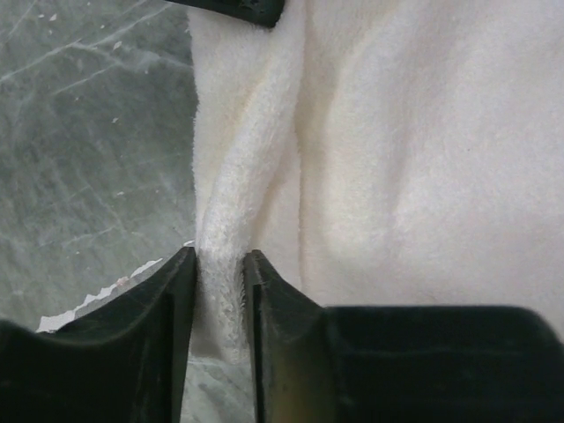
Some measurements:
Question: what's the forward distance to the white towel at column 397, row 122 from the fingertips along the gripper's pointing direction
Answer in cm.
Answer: about 4.1 cm

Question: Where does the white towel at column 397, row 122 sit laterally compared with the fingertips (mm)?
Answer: 70 mm to the right

